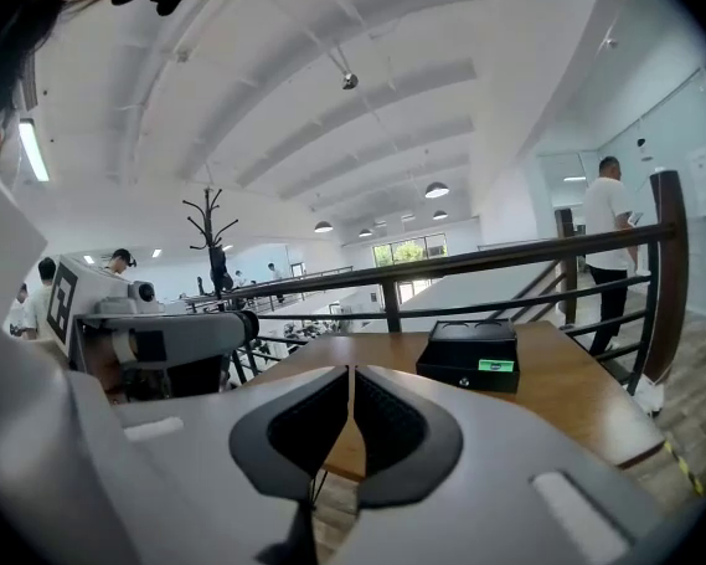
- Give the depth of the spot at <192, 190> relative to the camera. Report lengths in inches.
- about 130.9 inches
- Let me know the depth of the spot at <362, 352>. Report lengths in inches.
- about 26.7 inches
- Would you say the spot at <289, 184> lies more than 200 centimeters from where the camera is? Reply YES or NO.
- YES
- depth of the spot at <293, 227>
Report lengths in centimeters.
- about 571.9 centimeters
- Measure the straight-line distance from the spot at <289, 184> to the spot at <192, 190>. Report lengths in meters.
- about 2.498 meters
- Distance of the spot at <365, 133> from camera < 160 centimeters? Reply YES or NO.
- NO
